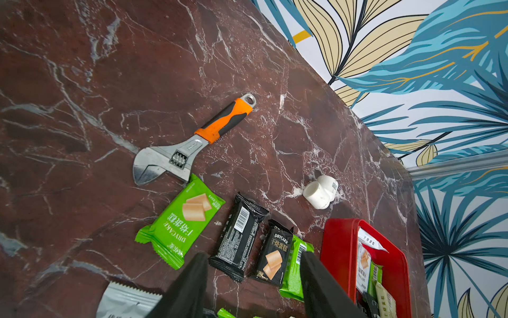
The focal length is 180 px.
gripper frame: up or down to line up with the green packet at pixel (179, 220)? down
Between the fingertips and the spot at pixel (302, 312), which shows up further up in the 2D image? the fingertips
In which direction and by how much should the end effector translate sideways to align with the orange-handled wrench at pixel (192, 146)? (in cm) 7.4 centimeters to the left
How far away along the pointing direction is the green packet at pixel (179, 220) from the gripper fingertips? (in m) 0.077 meters
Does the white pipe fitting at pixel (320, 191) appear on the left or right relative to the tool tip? right
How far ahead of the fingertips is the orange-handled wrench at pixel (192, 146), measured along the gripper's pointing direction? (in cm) 13.7 centimeters
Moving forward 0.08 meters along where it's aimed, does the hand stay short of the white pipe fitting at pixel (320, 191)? yep
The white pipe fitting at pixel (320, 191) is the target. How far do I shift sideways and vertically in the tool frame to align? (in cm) 11.2 centimeters to the right, 9.2 centimeters down
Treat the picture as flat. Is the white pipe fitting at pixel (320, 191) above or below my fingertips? above
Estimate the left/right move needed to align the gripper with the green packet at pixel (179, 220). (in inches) 3.1 inches to the left
